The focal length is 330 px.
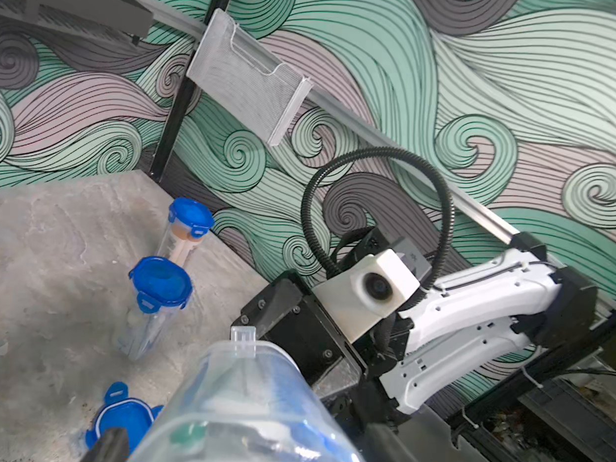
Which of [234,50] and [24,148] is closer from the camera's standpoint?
[24,148]

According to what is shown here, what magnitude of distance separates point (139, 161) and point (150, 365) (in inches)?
23.48

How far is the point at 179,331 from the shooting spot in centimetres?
56.7

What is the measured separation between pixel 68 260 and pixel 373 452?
0.626 metres

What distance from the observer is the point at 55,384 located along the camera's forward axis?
37.6 cm

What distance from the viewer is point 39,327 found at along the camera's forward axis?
41.3 cm

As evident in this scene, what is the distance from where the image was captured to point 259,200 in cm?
90.4

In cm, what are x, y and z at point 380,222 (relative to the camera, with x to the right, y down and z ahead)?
(15.9, -1.5, 84.1)

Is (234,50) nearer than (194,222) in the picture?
No

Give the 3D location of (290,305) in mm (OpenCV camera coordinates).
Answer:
(-15, 54, 257)

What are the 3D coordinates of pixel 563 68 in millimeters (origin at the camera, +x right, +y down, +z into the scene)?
(433, -265, 706)

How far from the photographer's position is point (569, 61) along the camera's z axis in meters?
0.702

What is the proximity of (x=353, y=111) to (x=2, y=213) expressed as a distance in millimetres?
740

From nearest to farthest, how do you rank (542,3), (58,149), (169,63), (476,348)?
(476,348) → (58,149) → (542,3) → (169,63)

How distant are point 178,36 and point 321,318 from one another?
2.570 feet

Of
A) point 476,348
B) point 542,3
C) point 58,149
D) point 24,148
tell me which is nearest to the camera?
point 476,348

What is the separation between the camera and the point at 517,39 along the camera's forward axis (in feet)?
2.336

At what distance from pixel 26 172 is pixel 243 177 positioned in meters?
0.503

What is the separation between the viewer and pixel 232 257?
0.833m

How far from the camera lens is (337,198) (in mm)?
855

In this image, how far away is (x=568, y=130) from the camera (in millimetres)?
721

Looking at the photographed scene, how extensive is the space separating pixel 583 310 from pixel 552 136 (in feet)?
1.292

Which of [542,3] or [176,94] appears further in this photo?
[176,94]
